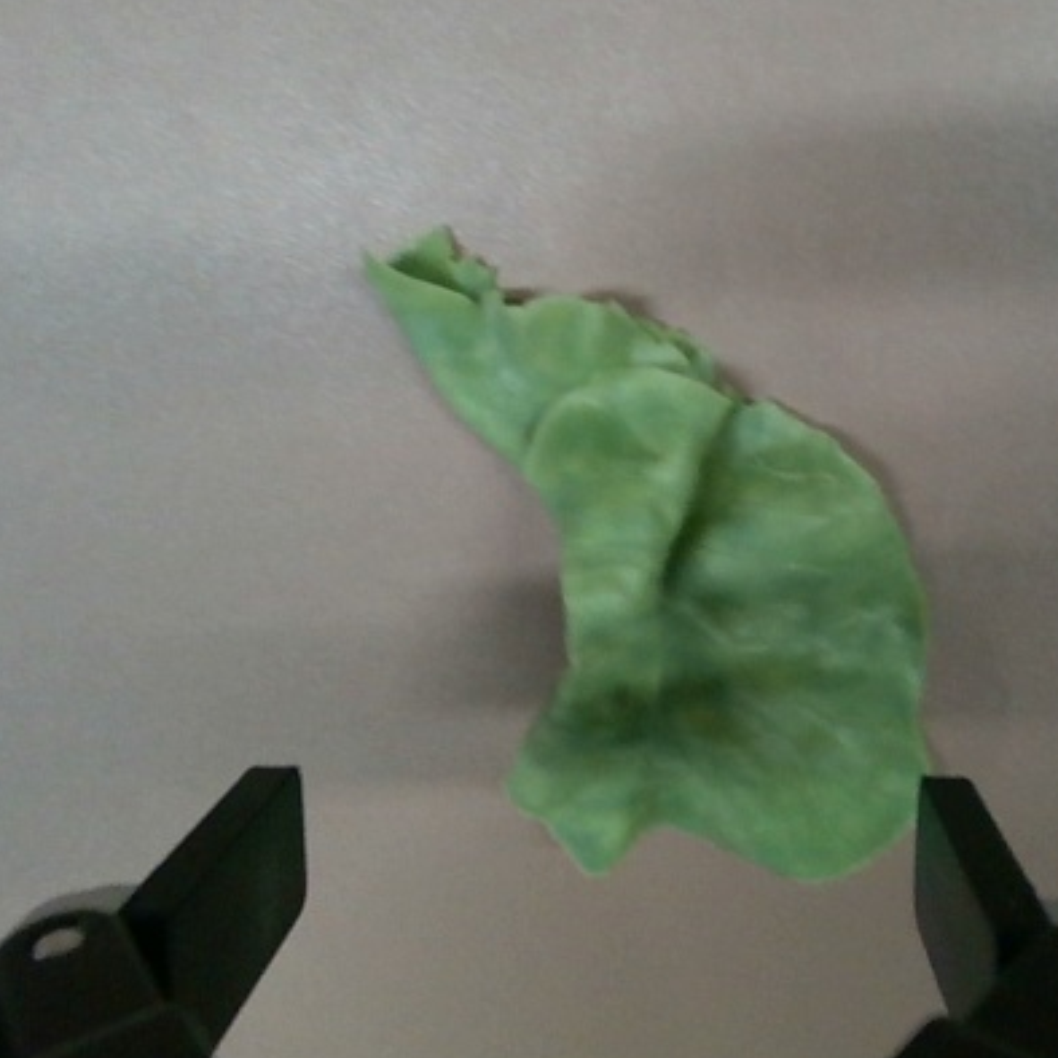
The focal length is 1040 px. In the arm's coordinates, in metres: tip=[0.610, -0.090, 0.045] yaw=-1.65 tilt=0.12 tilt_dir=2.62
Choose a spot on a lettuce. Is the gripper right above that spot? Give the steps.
Lettuce: pixel (710, 613)
Where the gripper would land: (629, 739)
Offset right in the image ~ 0.015 m
Offset up in the image ~ 0.020 m
Image right, in the arm's axes = (cos(yaw), sin(yaw)) = (cos(-1.65), sin(-1.65)) = (-0.079, -0.997)
Image up, in the arm's axes = (-sin(yaw), cos(yaw)) = (0.997, -0.079)
Move = offset right * image right + offset up * image up = 0.015 * (-0.079, -0.997) + 0.020 * (0.997, -0.079) = (0.019, -0.017) m
Target = tip + move = (0.610, -0.090) + (0.019, -0.017) = (0.629, -0.107) m
Distance to move = sqrt(0.019**2 + (-0.017)**2) = 0.025 m
Lined up (within 0.02 m)? 0.025 >= 0.02, so no
